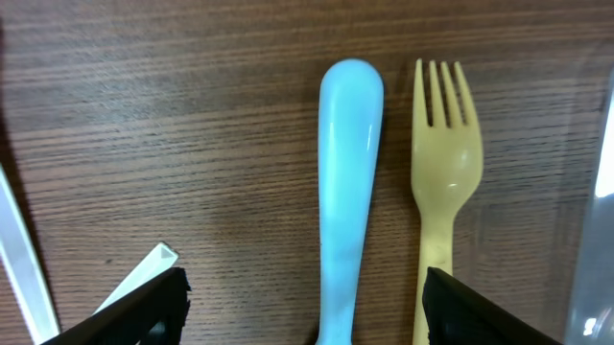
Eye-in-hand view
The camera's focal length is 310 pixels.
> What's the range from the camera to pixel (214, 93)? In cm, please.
11.0
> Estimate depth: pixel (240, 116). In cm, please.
11.2
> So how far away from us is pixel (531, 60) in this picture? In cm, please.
11.7
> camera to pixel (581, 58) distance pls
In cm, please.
11.8
